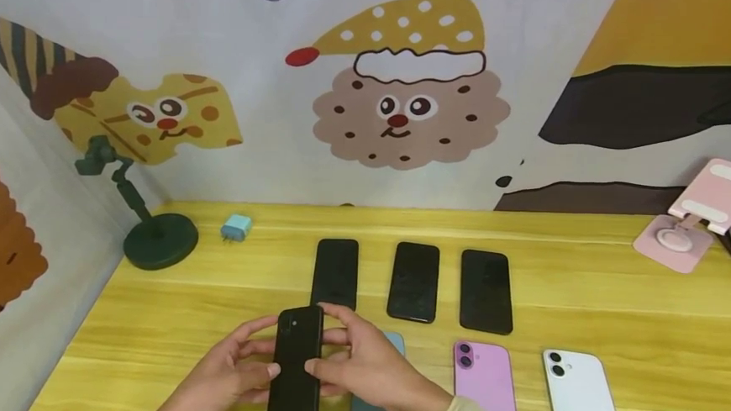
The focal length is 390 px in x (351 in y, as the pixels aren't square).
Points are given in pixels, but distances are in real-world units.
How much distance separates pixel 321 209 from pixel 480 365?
1.267 ft

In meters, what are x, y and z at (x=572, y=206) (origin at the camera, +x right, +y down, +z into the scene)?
(0.375, 0.001, 0.759)

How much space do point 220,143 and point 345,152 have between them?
0.201m

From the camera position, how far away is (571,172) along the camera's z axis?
2.198 feet

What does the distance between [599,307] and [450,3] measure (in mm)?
519

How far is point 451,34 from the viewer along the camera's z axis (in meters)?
0.447

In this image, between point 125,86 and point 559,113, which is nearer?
point 125,86

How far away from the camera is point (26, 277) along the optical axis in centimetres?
46.7

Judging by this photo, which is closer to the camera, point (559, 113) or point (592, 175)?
point (559, 113)

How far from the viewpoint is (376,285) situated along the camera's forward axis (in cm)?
63.9

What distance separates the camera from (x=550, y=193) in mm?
725

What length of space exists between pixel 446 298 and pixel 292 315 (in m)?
0.246

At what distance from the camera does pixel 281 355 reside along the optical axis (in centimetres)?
49.4

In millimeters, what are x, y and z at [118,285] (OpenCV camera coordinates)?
(-407, 146, 623)

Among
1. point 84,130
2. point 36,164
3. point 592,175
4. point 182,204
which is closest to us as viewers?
point 36,164

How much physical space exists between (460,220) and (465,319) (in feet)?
0.667

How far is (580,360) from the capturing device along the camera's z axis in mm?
566

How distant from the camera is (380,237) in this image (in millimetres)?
704

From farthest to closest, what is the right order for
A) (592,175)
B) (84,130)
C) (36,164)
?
1. (592,175)
2. (84,130)
3. (36,164)

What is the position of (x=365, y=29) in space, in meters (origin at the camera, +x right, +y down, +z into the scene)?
(0.000, -0.222, 0.438)

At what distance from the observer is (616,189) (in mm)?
711

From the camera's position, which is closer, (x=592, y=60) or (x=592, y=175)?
(x=592, y=60)

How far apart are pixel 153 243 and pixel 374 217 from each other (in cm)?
39.9
